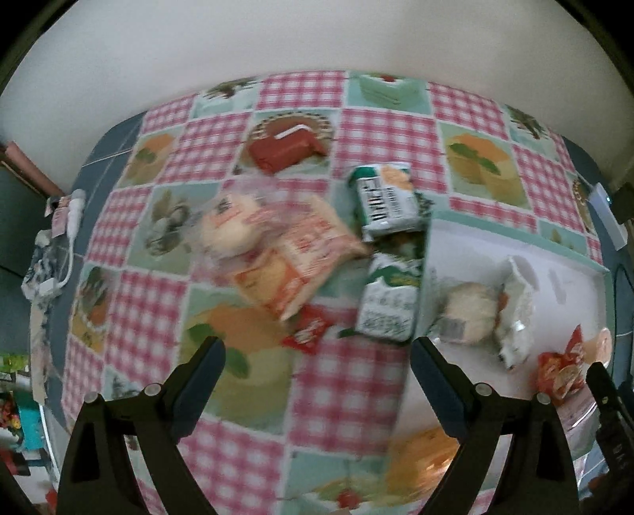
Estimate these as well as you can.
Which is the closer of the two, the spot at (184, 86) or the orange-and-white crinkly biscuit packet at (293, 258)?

The orange-and-white crinkly biscuit packet at (293, 258) is in front.

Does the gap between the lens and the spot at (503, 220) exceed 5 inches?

yes

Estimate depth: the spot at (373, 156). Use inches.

Estimated at 9.5 inches.

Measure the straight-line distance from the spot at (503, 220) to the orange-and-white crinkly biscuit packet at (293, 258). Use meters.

0.223 meters

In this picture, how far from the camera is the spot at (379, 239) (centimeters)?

Somewhere near 21.0 centimeters.

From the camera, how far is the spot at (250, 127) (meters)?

0.277 meters or so.

